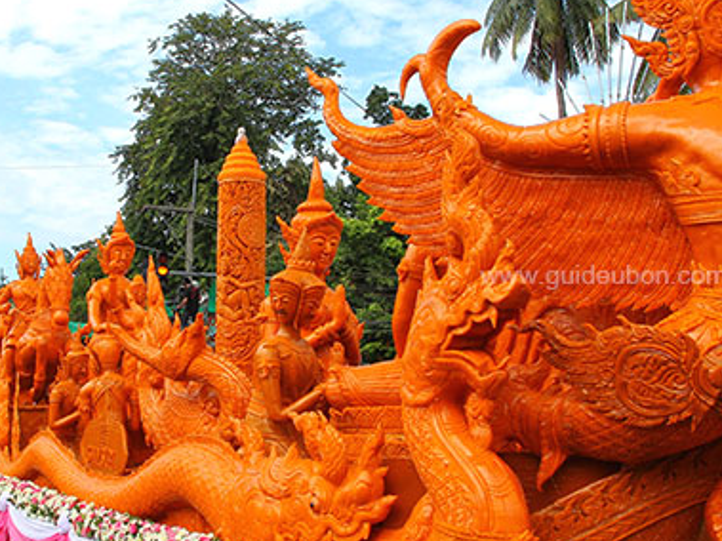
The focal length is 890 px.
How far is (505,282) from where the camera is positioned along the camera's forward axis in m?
2.89

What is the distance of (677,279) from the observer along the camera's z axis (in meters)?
3.21

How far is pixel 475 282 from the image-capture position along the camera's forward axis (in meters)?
3.01

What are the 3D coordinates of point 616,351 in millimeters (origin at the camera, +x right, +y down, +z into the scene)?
(796, 253, 2822)

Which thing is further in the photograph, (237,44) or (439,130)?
(237,44)

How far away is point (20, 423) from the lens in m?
7.78

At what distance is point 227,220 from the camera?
5.88 m

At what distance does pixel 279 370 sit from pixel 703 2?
2.60 m

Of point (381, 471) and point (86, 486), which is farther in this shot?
point (86, 486)

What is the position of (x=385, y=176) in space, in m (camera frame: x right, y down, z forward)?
(0.12, -0.46, 4.39)

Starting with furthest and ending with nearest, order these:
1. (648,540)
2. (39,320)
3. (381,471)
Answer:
(39,320)
(381,471)
(648,540)

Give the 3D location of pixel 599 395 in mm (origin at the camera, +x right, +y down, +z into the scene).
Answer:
(756, 397, 2870)

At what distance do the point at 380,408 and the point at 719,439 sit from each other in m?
1.62

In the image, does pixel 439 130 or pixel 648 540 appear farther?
pixel 439 130

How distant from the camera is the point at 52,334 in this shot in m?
7.89

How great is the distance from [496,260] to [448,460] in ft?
2.30

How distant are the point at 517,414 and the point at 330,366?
1.80m

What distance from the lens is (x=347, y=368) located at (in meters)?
4.39

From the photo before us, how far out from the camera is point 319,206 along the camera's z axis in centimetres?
495

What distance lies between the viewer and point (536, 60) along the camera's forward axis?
16270 millimetres

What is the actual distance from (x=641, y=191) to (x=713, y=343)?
656mm

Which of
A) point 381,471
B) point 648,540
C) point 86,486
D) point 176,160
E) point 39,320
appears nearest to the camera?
point 648,540

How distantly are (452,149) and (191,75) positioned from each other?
624 inches
